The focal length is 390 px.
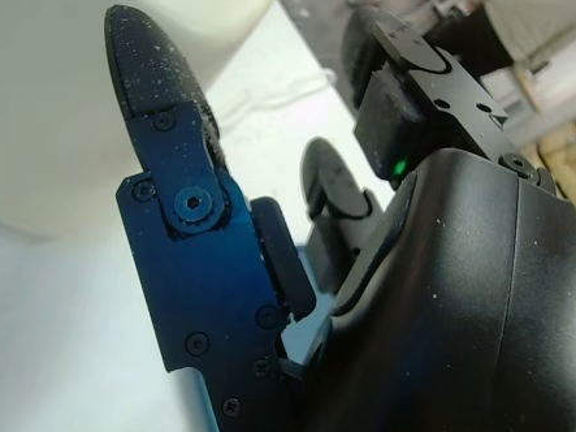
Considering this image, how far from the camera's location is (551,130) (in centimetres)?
247.7

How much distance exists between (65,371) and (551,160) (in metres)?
2.906

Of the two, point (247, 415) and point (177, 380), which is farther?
point (177, 380)

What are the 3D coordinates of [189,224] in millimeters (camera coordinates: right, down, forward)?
(-17, 2, 70)

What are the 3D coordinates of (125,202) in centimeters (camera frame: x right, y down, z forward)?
(-2.9, -0.2, 7.3)

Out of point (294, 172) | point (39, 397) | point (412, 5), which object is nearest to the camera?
point (39, 397)

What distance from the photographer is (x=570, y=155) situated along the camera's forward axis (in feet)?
7.781

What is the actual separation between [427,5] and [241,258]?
263.4cm

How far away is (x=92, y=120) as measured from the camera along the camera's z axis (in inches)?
6.22

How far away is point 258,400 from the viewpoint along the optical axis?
0.210 ft

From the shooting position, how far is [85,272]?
236mm

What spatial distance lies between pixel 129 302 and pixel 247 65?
0.312 meters

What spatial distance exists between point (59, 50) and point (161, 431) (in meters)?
0.196

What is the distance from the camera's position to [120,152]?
17.9 centimetres

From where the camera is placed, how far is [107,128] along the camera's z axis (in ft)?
0.532

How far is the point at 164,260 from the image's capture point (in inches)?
2.77

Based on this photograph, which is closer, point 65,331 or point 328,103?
point 65,331

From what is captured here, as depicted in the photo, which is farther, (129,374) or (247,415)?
(129,374)

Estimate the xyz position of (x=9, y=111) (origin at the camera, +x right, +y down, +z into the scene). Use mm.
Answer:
(-103, -39, 156)

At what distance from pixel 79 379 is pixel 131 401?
0.099 ft

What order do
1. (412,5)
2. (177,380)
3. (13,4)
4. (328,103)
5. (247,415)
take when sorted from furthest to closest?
(412,5)
(328,103)
(177,380)
(13,4)
(247,415)

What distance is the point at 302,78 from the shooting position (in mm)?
528

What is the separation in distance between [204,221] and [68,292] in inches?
7.58
